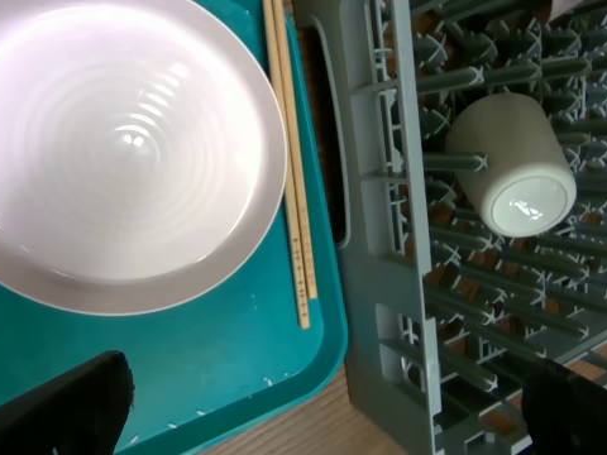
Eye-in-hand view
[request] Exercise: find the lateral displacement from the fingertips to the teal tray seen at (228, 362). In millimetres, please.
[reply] left by 72
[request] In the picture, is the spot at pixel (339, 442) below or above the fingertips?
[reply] below
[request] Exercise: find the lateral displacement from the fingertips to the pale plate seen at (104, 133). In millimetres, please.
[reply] left by 130
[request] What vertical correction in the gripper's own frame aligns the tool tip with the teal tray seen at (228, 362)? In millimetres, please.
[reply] down by 144
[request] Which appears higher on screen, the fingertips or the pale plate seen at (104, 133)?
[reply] the pale plate seen at (104, 133)
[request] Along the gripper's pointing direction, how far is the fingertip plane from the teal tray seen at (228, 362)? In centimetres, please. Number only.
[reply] 15
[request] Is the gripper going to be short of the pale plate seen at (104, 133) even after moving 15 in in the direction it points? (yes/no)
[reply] no
